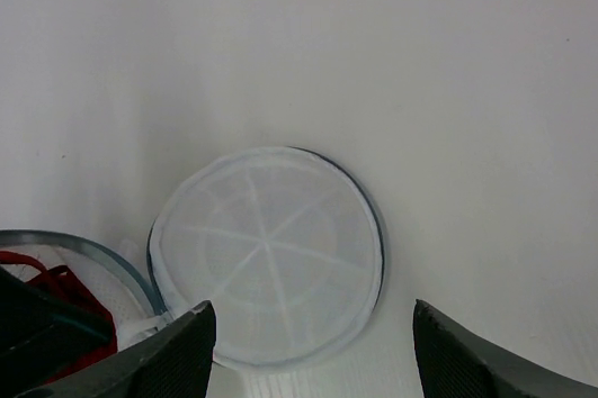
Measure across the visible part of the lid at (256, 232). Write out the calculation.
True span ≈ 17.2 cm
Edge pixels: (219, 159), (319, 358)
Span in pixels = √((319 − 219)² + (358 − 159)²) = 223 px
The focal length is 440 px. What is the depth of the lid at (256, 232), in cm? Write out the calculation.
Distance = focal length × true span ÷ span in pixels = 440 × 17.2 ÷ 223 = 33.9 cm
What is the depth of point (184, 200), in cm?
33.9
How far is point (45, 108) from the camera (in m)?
0.407
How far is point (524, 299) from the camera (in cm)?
27.8
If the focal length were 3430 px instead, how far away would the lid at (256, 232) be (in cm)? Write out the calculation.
Distance = focal length × true span ÷ span in pixels = 3430 × 17.2 ÷ 223 = 264.6 cm
